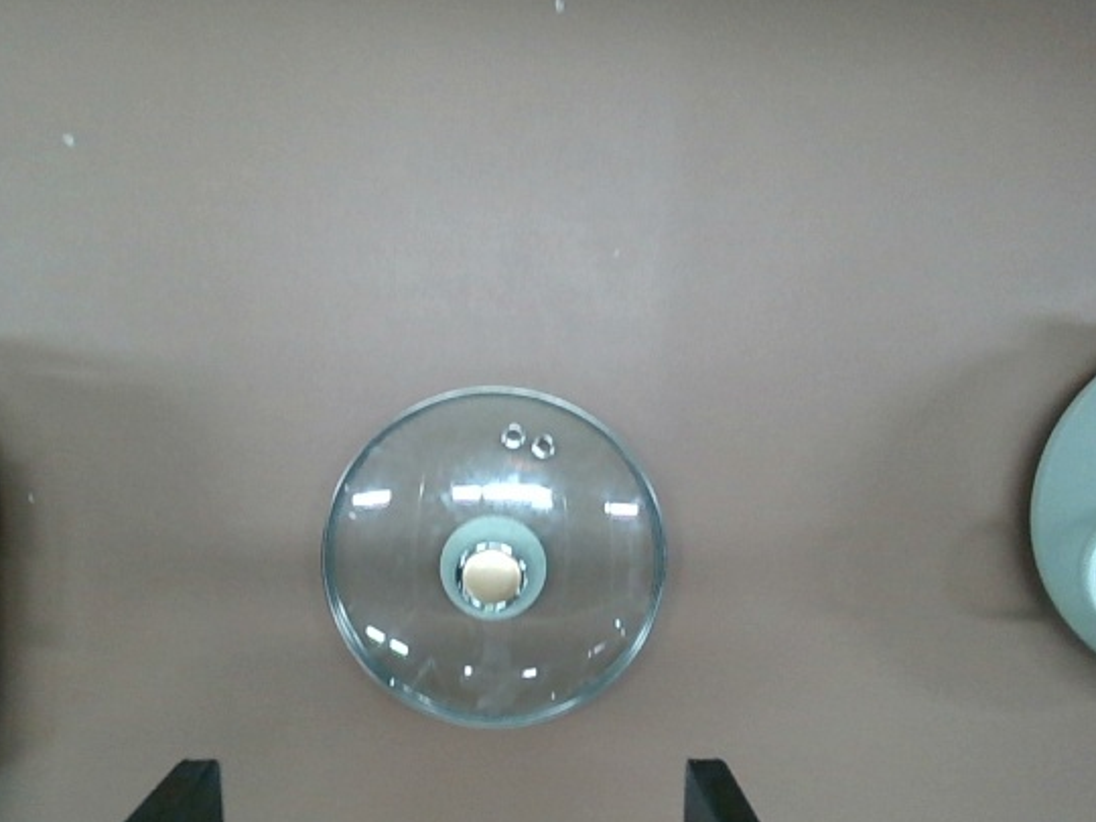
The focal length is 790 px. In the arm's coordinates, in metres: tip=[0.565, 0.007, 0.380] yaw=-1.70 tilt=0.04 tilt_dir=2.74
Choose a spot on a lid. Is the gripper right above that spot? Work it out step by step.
Lid: at (496, 542)
Where the gripper would land: (498, 496)
Gap right in the picture ≈ -0.001 m
Gap up in the picture ≈ -0.024 m
Picture right, in the arm's axes = (cos(yaw), sin(yaw)) = (cos(-1.70), sin(-1.70)) = (-0.129, -0.992)
Picture up, in the arm's axes = (-sin(yaw), cos(yaw)) = (0.992, -0.129)
Move = gap right × picture right + gap up × picture up = -0.001 × (-0.129, -0.992) + (-0.024) × (0.992, -0.129) = (-0.024, 0.004) m
Goal = tip + move = (0.565, 0.007) + (-0.024, 0.004) = (0.541, 0.011) m
Length of the move = √((-0.024)² + 0.004²) = 0.024 m
Lined up (within 0.02 m)? 0.024 ≥ 0.02, so no
